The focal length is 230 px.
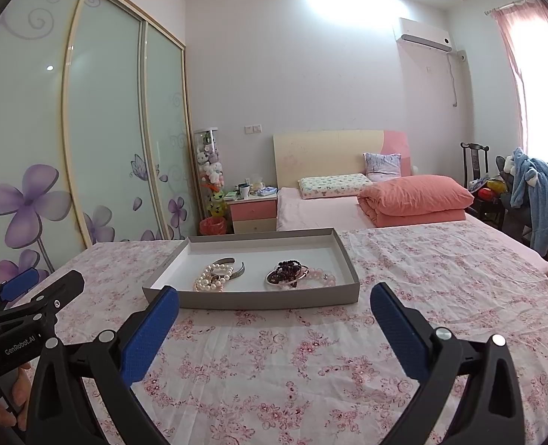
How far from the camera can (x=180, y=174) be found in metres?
2.064

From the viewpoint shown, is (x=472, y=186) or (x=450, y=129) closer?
(x=472, y=186)

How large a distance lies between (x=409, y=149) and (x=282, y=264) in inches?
101.97

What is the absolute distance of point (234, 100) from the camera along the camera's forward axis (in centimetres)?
217.2

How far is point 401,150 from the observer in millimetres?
2166

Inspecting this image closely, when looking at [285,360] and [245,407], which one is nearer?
[245,407]

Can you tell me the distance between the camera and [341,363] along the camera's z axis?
204 mm

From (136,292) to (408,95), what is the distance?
2926 mm

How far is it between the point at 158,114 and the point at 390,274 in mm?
2005

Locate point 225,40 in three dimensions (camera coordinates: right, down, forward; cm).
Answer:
(-53.9, -200.8, 192.4)

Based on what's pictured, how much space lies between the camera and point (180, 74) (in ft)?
6.401

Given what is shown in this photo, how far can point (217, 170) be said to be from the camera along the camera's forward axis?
2247 millimetres

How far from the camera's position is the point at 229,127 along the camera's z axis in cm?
226.9

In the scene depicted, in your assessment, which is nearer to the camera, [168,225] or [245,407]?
[245,407]

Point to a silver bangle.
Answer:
(272,279)

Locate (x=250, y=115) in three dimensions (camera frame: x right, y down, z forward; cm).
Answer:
(-25.2, -111.4, 222.5)

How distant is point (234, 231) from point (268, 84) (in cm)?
157.0

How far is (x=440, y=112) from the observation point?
6.702ft
